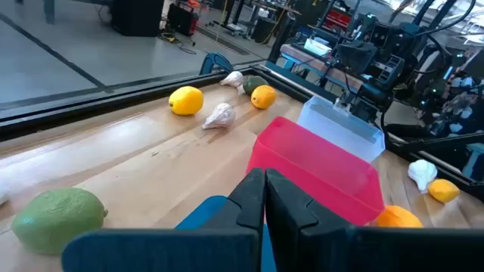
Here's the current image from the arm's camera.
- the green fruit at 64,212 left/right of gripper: left
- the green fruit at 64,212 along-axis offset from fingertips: 0.058 meters
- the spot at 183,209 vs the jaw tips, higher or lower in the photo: lower
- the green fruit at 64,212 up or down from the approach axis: down
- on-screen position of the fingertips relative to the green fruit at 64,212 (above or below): above
